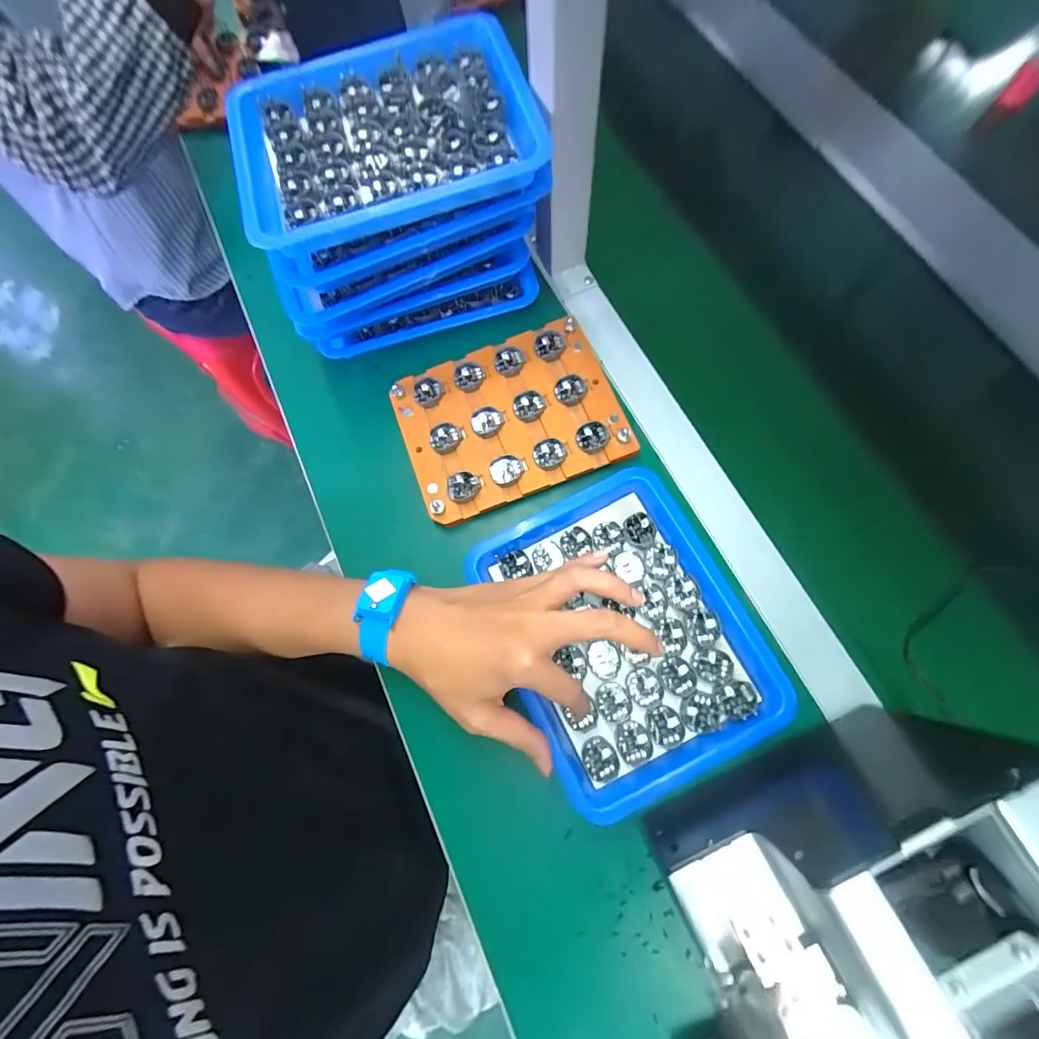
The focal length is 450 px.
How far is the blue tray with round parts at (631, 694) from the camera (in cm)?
34.4
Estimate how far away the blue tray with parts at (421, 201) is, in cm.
33.7
